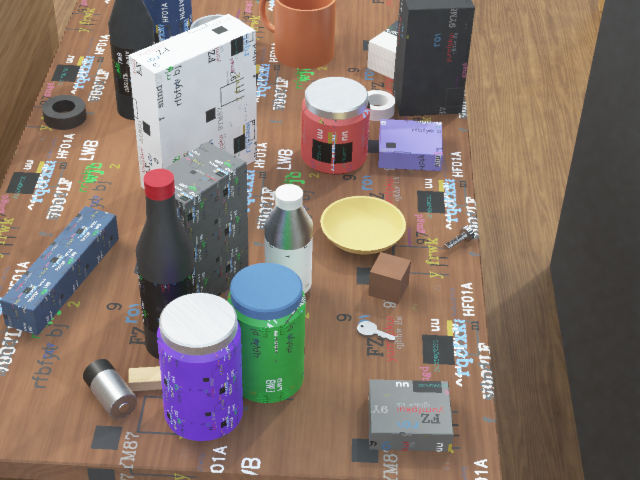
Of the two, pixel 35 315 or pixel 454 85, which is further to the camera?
pixel 454 85

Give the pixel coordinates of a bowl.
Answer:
(363, 224)

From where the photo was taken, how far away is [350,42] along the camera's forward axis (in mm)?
1792

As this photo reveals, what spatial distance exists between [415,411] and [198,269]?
293 mm

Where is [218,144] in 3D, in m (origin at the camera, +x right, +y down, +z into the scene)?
(-0.131, -0.123, 1.483)

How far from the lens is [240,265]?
4.454 ft

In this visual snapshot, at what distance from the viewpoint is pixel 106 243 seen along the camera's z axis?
4.569ft

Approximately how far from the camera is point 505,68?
10.317 ft

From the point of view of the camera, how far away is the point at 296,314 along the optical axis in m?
1.16

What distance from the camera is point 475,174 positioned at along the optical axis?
2.78 m

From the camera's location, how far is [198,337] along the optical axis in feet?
3.61

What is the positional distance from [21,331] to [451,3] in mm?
707

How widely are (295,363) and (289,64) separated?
66.1 centimetres

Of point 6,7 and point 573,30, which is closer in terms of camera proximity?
point 6,7

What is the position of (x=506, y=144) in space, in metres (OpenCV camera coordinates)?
(0.465, -0.238, 2.874)

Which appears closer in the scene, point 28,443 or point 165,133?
point 28,443

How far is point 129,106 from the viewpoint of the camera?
1603 mm

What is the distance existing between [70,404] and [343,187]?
1.582 feet
